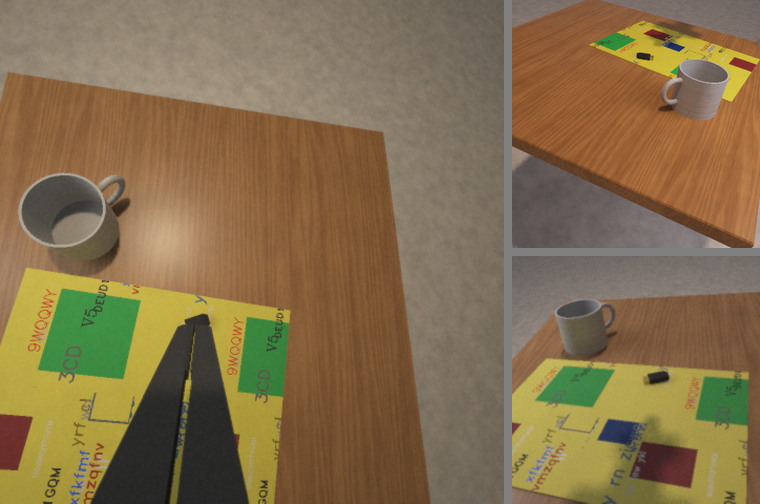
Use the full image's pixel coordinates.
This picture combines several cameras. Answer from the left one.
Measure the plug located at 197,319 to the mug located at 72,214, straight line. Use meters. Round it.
Looks like 0.23 meters.
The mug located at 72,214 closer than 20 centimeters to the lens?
no
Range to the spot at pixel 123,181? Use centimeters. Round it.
Roughly 34 centimeters from the viewpoint.
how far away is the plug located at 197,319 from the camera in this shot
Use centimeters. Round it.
It's about 36 centimeters away.
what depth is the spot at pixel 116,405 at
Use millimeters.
It's 322 millimeters away.
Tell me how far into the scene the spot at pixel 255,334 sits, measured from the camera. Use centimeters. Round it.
39 centimeters or so.
